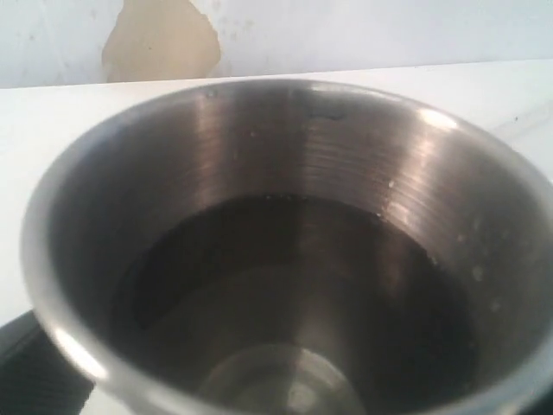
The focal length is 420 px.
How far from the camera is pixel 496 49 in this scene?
0.494m

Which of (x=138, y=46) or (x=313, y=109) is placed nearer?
(x=313, y=109)

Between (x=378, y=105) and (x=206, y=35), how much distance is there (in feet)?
1.150

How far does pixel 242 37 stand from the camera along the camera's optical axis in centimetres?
42.3

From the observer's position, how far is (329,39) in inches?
17.51

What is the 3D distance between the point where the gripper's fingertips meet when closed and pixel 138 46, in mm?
352

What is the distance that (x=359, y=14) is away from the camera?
1.431 ft

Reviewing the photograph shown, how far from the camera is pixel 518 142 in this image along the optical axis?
1.133 feet

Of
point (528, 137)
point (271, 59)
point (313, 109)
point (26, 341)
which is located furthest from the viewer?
point (271, 59)

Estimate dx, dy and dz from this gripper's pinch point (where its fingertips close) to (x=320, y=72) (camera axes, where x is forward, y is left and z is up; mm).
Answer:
(344, -48, 158)

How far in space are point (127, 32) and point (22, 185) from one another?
187 mm

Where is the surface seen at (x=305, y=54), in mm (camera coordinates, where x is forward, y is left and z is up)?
(448, -32, 141)

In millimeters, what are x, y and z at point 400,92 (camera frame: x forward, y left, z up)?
(420, -123, 94)

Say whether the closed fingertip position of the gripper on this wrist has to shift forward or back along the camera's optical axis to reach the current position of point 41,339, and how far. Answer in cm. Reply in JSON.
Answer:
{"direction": "back", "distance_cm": 3.4}

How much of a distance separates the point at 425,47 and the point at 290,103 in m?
0.425

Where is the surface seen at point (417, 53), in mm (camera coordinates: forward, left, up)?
(476, -159, 150)

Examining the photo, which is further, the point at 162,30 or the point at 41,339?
the point at 162,30

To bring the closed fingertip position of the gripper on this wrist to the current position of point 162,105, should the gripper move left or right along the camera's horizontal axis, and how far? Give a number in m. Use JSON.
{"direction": "left", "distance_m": 0.026}

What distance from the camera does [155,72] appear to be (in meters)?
0.421

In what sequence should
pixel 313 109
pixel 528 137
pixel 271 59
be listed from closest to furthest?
pixel 313 109, pixel 528 137, pixel 271 59

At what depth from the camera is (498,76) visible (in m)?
0.464

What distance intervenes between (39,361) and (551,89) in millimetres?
504

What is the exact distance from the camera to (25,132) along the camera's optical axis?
0.326 metres

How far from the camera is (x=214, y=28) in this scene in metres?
0.411

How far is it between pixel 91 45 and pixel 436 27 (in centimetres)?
35.2

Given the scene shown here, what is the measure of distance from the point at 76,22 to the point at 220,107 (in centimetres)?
34.1

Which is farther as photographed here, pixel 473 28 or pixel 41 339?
pixel 473 28
